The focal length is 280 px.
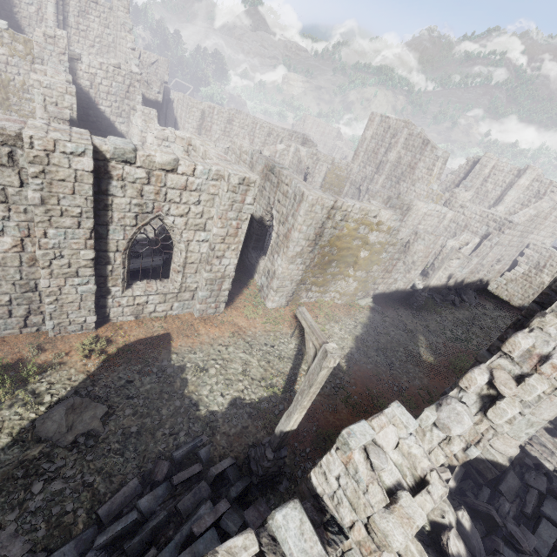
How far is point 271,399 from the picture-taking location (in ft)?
32.0

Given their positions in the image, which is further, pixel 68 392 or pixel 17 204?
pixel 68 392

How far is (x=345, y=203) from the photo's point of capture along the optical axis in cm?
1282

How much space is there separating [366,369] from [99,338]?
10812 millimetres

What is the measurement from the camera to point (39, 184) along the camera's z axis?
22.5 ft

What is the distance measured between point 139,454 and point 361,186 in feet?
116

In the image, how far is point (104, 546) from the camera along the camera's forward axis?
548 cm

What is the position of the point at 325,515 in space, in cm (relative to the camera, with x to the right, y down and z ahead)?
(75, 380, 446)

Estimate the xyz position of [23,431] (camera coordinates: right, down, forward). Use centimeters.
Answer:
(-631, 377, 688)

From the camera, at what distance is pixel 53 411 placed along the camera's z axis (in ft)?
23.4

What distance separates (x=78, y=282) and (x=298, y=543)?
8928 mm

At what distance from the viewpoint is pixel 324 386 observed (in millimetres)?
10938

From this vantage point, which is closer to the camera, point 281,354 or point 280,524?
point 280,524

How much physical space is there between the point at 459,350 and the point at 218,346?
1406 centimetres

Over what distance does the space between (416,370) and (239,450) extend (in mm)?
9558

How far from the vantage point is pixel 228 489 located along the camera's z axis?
694cm

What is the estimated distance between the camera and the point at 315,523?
4238 millimetres

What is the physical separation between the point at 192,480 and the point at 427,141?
3310 centimetres

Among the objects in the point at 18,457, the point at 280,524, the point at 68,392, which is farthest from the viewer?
the point at 68,392

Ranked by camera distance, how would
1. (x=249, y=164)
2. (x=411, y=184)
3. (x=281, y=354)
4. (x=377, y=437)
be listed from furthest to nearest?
(x=411, y=184) → (x=249, y=164) → (x=281, y=354) → (x=377, y=437)

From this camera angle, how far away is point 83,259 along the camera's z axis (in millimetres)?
8359

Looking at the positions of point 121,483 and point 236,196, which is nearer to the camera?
point 121,483

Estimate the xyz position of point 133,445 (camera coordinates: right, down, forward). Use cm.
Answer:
(-382, 439, 734)
